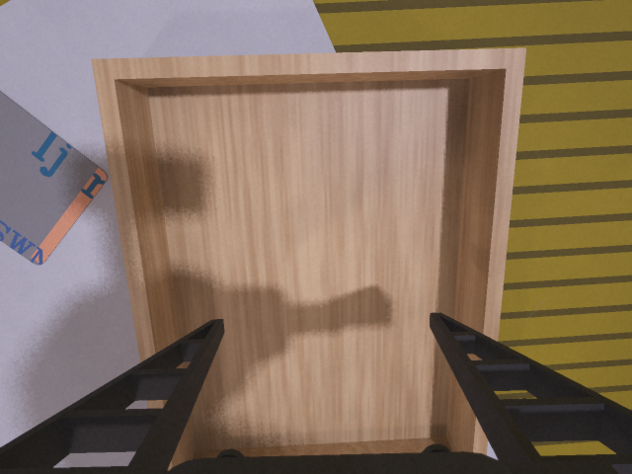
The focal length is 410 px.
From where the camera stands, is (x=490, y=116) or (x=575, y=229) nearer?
(x=490, y=116)

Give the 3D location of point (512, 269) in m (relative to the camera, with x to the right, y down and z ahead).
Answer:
(0.093, 0.015, 0.196)

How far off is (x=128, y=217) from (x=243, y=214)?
4.8 centimetres

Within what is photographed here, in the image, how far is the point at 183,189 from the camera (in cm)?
17.4

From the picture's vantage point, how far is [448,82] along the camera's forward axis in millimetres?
168

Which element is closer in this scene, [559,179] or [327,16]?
[327,16]

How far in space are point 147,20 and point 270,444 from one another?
7.92 inches

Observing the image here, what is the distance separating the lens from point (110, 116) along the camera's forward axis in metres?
0.137

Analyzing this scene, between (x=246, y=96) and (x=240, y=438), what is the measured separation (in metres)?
0.165

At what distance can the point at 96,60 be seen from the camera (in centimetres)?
13.2

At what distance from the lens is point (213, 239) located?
0.593 ft

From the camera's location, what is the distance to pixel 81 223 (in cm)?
18.0

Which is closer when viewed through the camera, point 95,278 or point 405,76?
point 405,76

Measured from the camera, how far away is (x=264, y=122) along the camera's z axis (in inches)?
6.64

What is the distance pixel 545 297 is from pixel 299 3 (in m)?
0.174

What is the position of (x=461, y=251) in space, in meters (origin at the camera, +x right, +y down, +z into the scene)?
(0.065, 0.006, 0.183)

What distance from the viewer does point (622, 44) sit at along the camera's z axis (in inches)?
6.75

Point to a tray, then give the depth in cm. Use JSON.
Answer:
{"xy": [316, 235], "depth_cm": 18.2}
